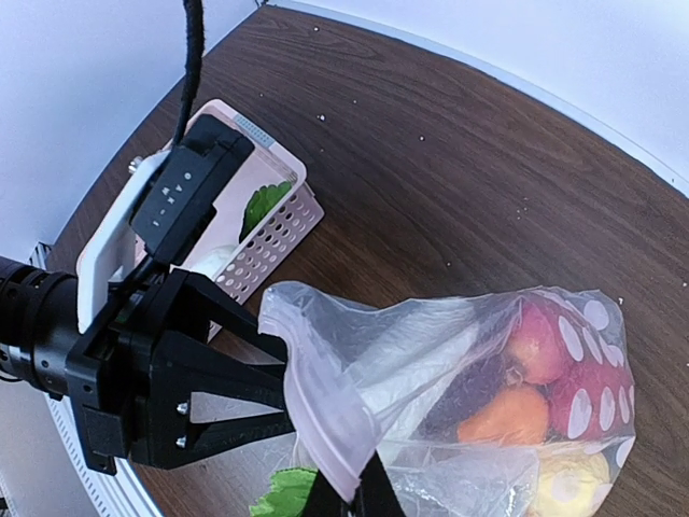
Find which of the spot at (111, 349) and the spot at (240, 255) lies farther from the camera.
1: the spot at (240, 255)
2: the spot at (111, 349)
1: the spot at (240, 255)
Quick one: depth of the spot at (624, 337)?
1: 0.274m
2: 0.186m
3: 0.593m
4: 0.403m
1: 0.274m
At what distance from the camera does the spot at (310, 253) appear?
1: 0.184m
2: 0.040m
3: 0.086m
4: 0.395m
4: 0.395m
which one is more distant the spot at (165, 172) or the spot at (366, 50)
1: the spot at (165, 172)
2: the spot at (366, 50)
2: the spot at (366, 50)
